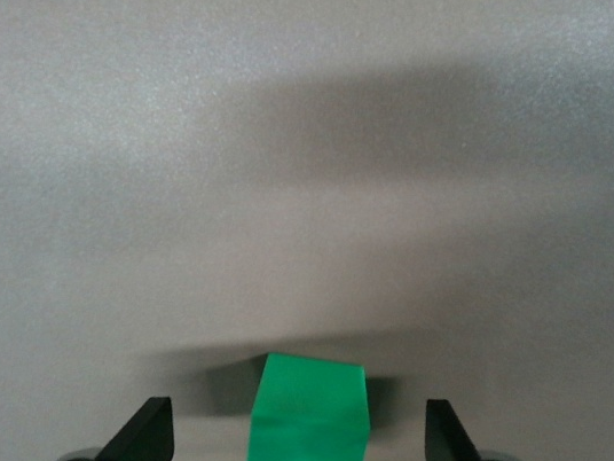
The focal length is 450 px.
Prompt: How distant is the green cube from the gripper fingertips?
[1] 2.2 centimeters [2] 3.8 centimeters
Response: 2

